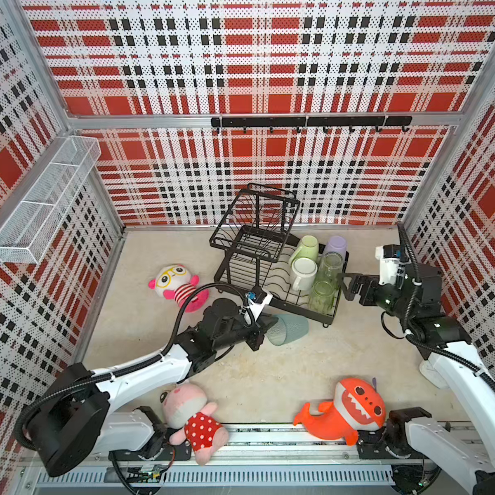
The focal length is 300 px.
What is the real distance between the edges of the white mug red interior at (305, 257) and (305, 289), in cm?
10.6
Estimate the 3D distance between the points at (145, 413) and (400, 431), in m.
0.56
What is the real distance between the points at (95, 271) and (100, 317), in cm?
20.2
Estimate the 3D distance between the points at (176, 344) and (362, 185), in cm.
90.7
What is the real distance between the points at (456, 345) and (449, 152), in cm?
73.1
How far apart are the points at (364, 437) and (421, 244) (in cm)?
75.8
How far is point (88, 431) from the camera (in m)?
0.41
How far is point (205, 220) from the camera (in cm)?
127.8
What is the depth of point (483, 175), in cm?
86.1
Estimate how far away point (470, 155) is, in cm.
91.7
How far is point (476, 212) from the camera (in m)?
0.89
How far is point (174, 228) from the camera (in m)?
1.32
